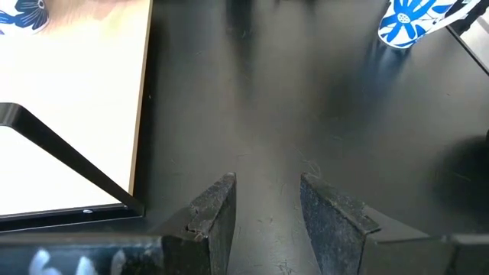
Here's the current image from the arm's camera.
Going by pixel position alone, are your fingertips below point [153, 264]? No.
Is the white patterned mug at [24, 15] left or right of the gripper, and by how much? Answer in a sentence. It comes to 27.1 cm to the left.
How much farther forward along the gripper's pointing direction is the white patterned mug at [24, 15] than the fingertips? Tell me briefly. Looks like 22.3 cm.
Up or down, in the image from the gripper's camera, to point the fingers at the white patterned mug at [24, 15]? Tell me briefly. In the picture, up.
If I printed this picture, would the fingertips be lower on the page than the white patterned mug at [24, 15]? Yes.
